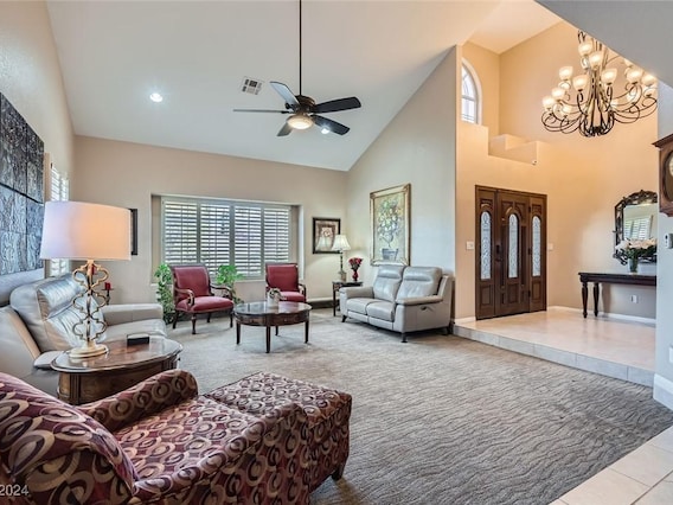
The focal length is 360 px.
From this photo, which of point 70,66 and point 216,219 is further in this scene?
point 216,219

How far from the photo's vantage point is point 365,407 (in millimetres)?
2827

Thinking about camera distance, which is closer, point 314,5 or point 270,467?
point 270,467

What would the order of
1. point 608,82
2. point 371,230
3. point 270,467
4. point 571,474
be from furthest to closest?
1. point 371,230
2. point 608,82
3. point 571,474
4. point 270,467

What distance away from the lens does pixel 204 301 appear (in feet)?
18.4

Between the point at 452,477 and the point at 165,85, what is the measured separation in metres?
5.62

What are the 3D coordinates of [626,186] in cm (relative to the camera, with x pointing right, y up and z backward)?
(460, 104, -564)

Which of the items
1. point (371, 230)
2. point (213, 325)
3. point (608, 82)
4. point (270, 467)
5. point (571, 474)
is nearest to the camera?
point (270, 467)

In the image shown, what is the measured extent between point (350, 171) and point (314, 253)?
78.0 inches

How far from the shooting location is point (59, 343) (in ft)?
7.89

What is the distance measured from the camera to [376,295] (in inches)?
243

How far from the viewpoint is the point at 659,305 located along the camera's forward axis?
9.59ft

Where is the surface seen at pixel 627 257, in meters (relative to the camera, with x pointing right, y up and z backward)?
(4.46, -0.08, -5.46)

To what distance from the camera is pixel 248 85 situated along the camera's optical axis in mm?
5288

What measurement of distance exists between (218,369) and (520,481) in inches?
113

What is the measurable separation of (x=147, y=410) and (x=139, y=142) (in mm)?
5667

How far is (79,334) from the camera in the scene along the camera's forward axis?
7.20 feet

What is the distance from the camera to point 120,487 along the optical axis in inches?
36.1

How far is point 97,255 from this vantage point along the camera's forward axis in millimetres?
2044

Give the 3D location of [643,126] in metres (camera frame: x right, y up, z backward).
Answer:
(4.67, 1.92, -5.40)

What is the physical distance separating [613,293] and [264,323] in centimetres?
554

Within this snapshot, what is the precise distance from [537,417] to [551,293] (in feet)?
15.3

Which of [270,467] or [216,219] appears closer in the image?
[270,467]
